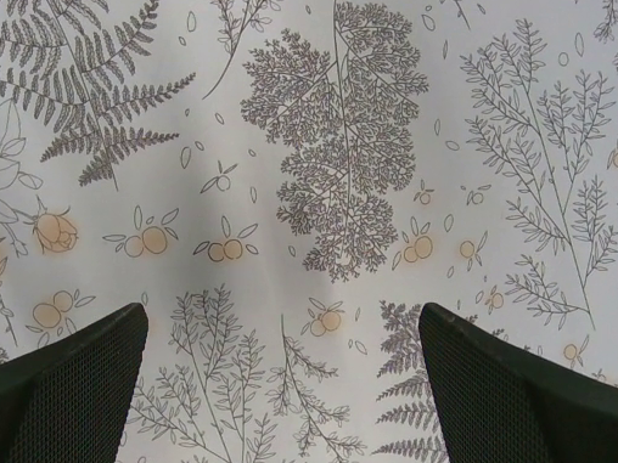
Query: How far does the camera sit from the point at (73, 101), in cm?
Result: roughly 20.7 cm
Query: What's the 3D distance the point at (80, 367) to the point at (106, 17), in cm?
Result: roughly 16.8 cm
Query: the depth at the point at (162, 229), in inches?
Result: roughly 8.7 in
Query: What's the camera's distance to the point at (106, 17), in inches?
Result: roughly 8.1 in
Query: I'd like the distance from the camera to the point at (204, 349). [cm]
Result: roughly 22.9 cm
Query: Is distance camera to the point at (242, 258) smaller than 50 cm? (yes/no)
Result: yes
